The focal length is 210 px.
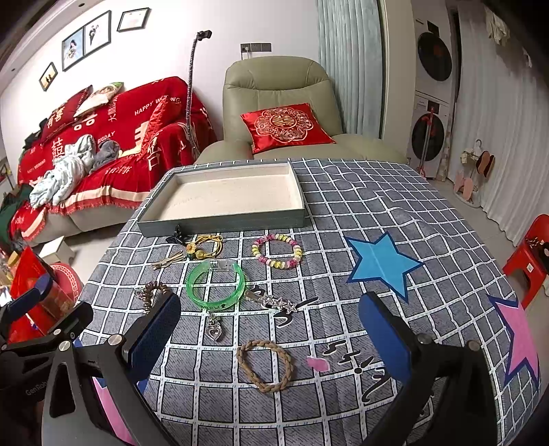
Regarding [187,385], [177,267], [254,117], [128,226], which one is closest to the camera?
[187,385]

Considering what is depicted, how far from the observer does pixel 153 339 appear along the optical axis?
7.2 centimetres

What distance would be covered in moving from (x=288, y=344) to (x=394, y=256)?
0.671 feet

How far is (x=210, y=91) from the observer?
4.655ft

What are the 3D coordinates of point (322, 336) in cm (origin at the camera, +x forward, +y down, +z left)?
(20.0, 10.8, -5.6)

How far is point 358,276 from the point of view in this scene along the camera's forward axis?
0.258 metres

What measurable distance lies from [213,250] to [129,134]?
1.583 metres

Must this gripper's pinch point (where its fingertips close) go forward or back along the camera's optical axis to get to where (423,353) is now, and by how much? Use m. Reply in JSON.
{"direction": "back", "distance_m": 0.077}

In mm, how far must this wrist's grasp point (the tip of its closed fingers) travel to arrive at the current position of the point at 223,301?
118

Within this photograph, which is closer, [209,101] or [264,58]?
[264,58]

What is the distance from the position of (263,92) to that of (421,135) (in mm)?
1314

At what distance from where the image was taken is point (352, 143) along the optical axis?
37.17 inches

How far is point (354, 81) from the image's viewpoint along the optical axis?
101.5 centimetres

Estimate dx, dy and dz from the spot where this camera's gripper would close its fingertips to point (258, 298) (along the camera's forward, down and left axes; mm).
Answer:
(114, 39, 13)

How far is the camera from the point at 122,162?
1050 millimetres

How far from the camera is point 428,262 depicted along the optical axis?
260 millimetres

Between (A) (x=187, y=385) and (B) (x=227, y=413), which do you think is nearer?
(B) (x=227, y=413)

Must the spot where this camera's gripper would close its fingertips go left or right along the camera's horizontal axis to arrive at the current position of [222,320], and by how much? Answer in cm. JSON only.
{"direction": "left", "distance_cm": 5.4}

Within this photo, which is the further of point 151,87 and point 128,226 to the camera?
point 151,87

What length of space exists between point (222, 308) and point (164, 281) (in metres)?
0.100

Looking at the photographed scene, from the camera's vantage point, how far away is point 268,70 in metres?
1.081

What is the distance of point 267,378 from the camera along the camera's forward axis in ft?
0.557

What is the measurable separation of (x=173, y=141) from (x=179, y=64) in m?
1.085

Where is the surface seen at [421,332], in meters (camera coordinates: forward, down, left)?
(0.180, 0.115, -0.180)

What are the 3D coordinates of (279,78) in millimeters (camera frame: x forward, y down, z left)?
(1108, -1025, -70)

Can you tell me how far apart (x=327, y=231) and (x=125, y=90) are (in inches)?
82.66

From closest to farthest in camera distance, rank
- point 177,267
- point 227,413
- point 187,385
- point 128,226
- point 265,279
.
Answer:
point 227,413
point 187,385
point 265,279
point 177,267
point 128,226
